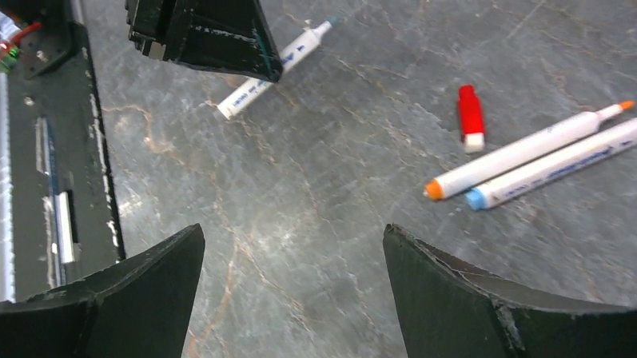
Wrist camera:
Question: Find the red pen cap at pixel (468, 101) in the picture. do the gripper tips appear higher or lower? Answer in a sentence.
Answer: The gripper tips are lower in the picture.

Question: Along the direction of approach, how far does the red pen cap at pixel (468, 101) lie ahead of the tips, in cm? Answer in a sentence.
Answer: The along-axis distance from the fingertips to the red pen cap at pixel (468, 101) works out to 8.8 cm.

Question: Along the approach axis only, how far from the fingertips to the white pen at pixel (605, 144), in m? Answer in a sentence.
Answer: Along the tool axis, the white pen at pixel (605, 144) sits beyond the tool tip by 0.048 m.

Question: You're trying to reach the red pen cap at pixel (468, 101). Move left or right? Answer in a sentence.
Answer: The side of the gripper that the red pen cap at pixel (468, 101) is on is the right.

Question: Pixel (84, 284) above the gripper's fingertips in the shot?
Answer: No.

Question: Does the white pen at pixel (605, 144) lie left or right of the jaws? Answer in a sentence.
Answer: With the gripper as reference, the white pen at pixel (605, 144) sits to the right.

